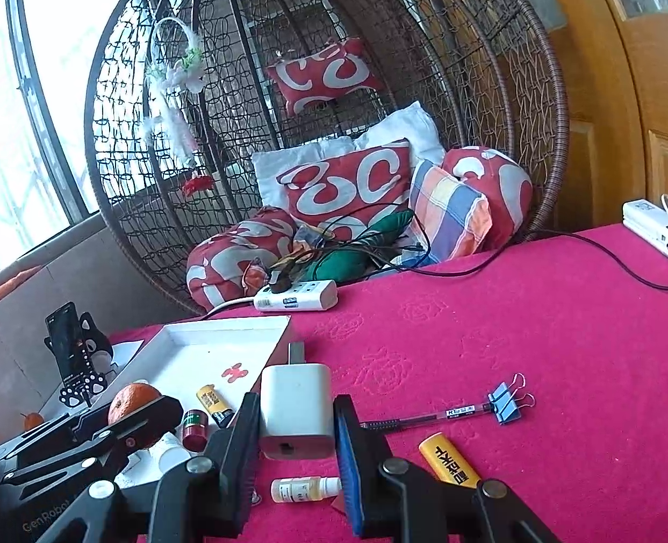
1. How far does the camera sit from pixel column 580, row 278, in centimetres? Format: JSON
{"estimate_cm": 34.7}
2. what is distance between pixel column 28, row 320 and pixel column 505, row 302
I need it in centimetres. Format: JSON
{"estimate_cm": 84.7}
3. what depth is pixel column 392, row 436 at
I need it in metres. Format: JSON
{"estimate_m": 0.258}
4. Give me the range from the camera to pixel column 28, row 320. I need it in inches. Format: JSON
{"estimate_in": 18.2}
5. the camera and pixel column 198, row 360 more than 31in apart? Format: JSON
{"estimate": false}
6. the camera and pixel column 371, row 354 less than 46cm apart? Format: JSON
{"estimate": true}
